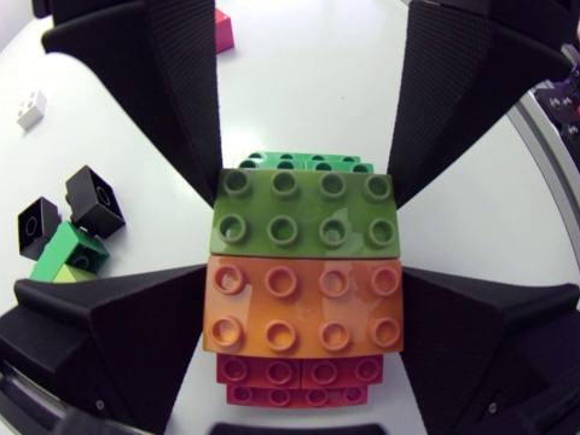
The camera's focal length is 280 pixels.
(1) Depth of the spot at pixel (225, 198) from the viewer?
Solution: 89 mm
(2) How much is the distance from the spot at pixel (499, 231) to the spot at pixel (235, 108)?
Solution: 202 mm
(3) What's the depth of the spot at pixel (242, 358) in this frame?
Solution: 89 mm
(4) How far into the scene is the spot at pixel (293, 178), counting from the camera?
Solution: 90 mm
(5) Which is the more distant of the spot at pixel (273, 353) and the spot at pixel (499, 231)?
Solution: the spot at pixel (499, 231)
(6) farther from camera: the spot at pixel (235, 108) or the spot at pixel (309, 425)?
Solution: the spot at pixel (235, 108)
